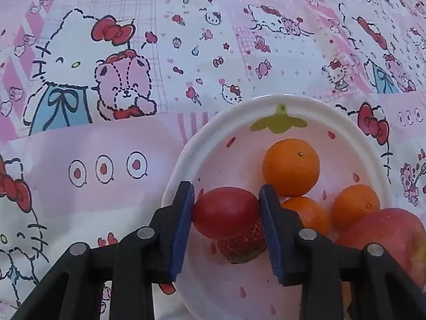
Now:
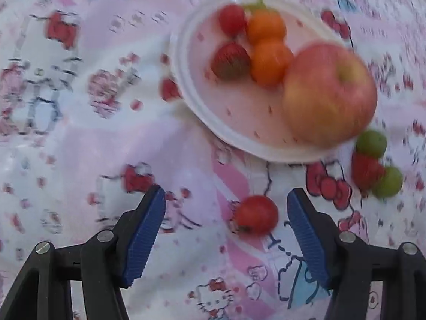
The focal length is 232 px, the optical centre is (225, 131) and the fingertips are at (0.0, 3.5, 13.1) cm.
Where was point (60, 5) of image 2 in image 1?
out of view
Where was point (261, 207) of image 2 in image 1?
out of view
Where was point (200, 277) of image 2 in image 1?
out of view
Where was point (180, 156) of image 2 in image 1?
out of view
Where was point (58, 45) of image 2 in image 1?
[13, 206]
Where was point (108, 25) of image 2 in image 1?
[68, 175]
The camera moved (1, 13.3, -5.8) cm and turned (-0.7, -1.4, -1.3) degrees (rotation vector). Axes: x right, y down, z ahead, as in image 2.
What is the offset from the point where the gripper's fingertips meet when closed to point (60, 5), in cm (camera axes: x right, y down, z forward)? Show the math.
In image 1: out of view, so can't triangulate
Depth ≈ 17.0 cm
Right of the camera ≈ -17.4 cm
Down from the camera ≈ -13.3 cm
Offset = (right, down, depth) - fingertips = (-17.4, -13.3, 17.0) - (0.0, 3.5, 13.1) = (-17.4, -16.8, 3.9) cm
Would the fingertips close on that exact spot? no
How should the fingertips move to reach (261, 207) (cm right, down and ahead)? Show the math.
In image 1: out of view, so can't triangulate
Depth ≈ 15.7 cm
Right of the camera ≈ 2.6 cm
Down from the camera ≈ 5.4 cm
Offset = (right, down, depth) - fingertips = (2.6, 5.4, 15.7) - (0.0, 3.5, 13.1) = (2.6, 1.9, 2.6) cm
Would the fingertips close on that exact spot? no
